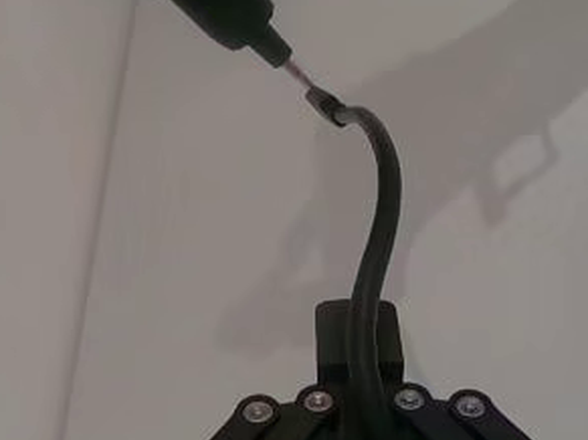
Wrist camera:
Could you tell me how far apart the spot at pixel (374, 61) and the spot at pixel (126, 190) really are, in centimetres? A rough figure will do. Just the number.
29
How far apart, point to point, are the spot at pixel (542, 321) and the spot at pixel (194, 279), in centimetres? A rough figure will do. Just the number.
27
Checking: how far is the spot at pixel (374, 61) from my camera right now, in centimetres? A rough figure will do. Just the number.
50
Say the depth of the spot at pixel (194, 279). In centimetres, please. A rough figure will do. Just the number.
53
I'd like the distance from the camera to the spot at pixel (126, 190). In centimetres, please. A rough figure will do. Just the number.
69
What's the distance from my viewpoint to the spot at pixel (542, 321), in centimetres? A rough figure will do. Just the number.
32
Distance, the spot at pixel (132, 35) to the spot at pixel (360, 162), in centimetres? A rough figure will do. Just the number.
44
